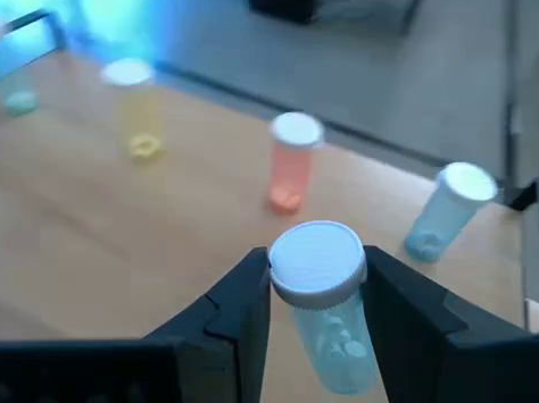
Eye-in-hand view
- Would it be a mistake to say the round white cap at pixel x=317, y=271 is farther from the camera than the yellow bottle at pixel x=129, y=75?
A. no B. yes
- B
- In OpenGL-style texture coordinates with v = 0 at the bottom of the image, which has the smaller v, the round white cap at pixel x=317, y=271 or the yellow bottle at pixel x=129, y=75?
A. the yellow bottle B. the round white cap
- B
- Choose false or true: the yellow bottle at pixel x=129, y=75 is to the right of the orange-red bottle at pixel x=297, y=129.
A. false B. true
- A
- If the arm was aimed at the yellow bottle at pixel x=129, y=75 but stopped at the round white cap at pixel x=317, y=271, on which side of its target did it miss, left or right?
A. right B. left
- A
